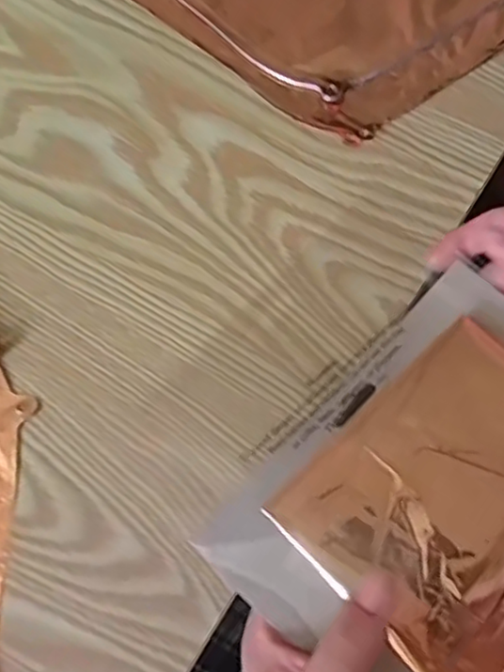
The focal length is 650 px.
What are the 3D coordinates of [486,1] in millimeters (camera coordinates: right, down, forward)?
(149, -212, 392)

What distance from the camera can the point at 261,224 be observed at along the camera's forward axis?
37.0 centimetres

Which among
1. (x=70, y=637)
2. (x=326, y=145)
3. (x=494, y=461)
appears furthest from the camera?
(x=326, y=145)

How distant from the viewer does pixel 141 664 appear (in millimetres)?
320

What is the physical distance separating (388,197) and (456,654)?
235 millimetres

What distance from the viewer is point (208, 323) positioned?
0.36 metres

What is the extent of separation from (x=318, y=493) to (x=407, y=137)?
21.3 cm

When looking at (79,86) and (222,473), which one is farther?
(79,86)

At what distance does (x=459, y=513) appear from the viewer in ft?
0.94

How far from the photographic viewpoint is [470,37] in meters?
0.39

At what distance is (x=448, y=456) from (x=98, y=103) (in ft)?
0.94

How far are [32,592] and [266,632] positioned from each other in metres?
0.12

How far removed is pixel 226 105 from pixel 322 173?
0.239ft

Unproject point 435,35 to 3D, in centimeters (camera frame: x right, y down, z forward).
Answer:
(11.5, -18.7, 39.0)

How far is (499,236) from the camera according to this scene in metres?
0.30

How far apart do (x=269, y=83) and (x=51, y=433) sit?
234mm

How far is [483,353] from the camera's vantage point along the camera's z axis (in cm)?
30.9

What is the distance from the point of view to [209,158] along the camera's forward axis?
0.38 metres

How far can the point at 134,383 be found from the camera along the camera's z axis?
35.6 cm

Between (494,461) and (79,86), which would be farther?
(79,86)

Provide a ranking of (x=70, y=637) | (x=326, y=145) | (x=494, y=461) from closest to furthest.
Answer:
1. (x=494, y=461)
2. (x=70, y=637)
3. (x=326, y=145)

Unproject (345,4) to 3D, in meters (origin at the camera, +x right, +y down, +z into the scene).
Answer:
(0.060, -0.206, 0.399)
